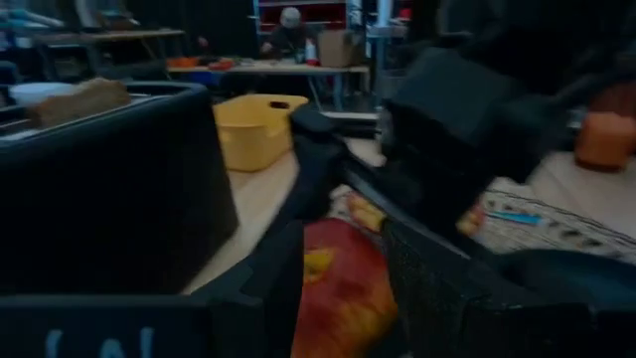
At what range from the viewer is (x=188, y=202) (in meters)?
0.281

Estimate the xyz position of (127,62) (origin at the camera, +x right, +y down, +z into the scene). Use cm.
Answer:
(-199.7, -124.1, 330.9)

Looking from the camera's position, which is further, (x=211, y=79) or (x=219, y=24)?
(x=219, y=24)

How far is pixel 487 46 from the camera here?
0.159m

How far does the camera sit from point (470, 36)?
0.169m

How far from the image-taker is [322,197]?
0.624 feet

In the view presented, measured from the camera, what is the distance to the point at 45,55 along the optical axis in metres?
2.838

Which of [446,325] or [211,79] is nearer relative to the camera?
[446,325]

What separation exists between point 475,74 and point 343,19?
3.668 meters

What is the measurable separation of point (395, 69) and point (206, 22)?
389.3cm

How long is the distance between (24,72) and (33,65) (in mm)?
105

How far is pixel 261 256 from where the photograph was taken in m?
0.077

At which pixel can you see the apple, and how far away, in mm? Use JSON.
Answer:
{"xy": [339, 288], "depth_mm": 148}

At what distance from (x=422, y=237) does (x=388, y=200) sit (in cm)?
8.9

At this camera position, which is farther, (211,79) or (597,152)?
(211,79)

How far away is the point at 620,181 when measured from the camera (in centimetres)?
44.3

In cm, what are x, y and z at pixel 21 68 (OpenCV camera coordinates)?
(-266.2, -101.3, 284.3)

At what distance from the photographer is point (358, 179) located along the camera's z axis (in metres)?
0.188
